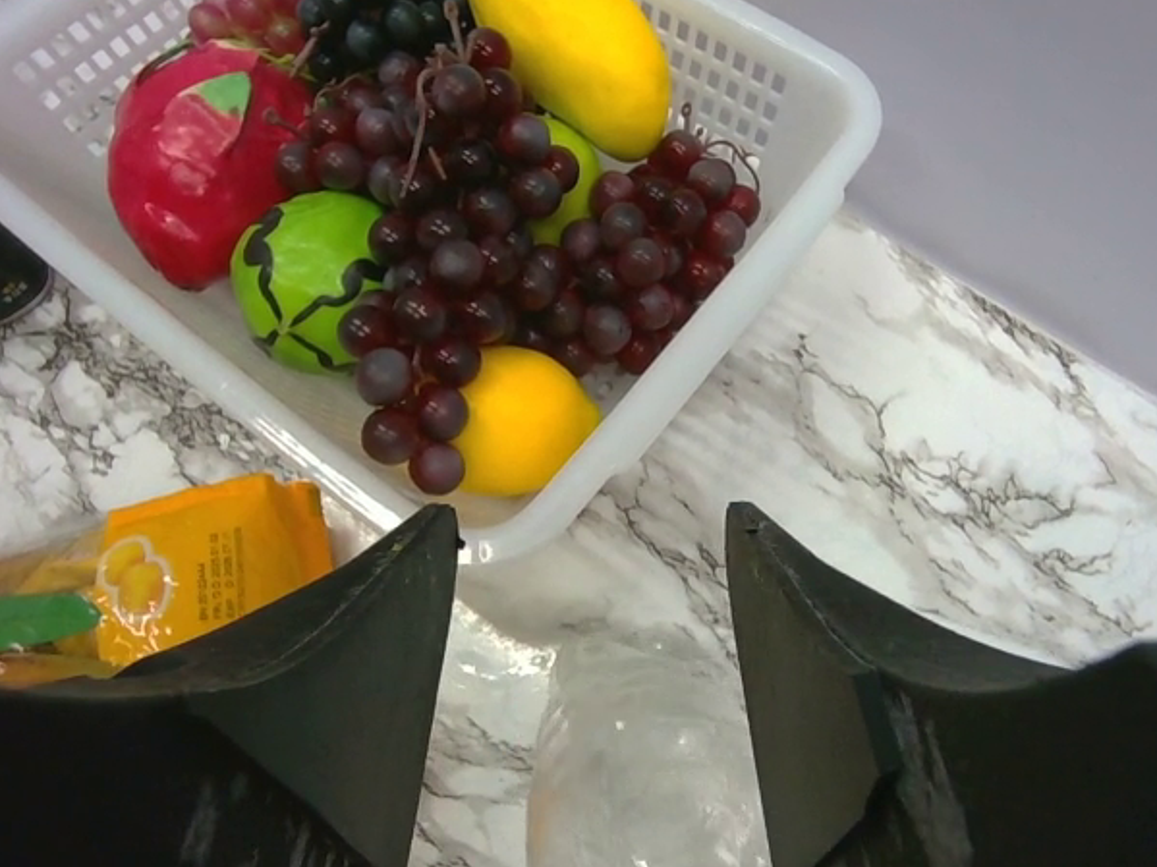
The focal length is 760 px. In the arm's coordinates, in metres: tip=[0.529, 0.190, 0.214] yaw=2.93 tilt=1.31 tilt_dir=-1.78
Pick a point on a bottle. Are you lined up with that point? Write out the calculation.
Bottle: at (646, 794)
Where the gripper would land, going straight down: (605, 662)
Error right in the image ≈ 0.016 m
Error up in the image ≈ -0.052 m
Image right, in the arm's axes = (cos(yaw), sin(yaw)) = (cos(2.93), sin(2.93)) = (-0.978, 0.210)
Image up, in the arm's axes = (-sin(yaw), cos(yaw)) = (-0.210, -0.978)
Move = error right * image right + error up * image up = 0.016 * (-0.978, 0.210) + (-0.052) * (-0.210, -0.978) = (-0.005, 0.054) m
Target = tip + move = (0.529, 0.190) + (-0.005, 0.054) = (0.524, 0.244) m
Length of the move = sqrt((-0.005)^2 + 0.054^2) = 0.054 m
Lined up (within 0.02 m)? 0.054 >= 0.02, so no
